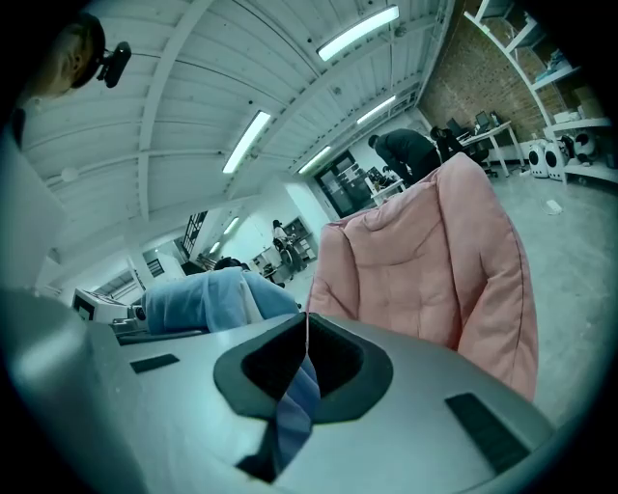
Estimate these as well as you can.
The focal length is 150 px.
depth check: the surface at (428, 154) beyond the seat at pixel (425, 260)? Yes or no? Yes.
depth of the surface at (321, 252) ~63.2 centimeters.
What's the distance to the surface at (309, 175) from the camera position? ~485.8 centimeters.
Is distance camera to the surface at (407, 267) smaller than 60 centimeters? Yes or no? Yes.
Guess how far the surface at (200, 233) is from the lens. ~421.0 centimeters.
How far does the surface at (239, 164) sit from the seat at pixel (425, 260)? ~353.5 centimeters.
